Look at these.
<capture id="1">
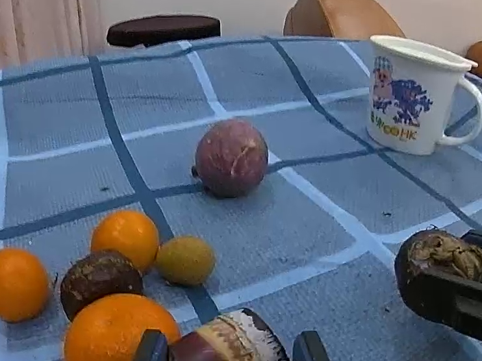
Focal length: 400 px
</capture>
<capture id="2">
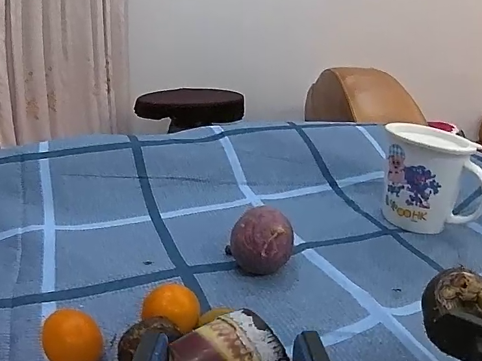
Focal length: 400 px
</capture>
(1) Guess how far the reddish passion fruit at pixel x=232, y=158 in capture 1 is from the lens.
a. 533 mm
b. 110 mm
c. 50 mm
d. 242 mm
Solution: d
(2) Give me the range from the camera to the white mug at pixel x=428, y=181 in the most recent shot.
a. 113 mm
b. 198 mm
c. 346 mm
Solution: c
